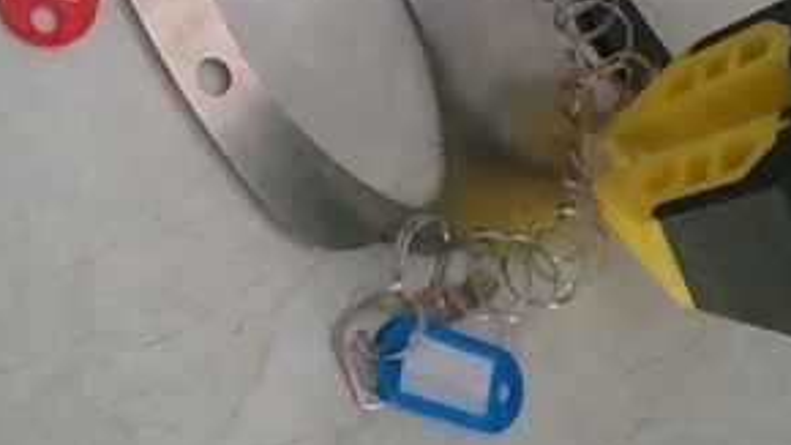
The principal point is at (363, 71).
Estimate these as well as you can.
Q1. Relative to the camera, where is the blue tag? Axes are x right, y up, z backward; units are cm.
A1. (2.3, -7.8, -26.9)

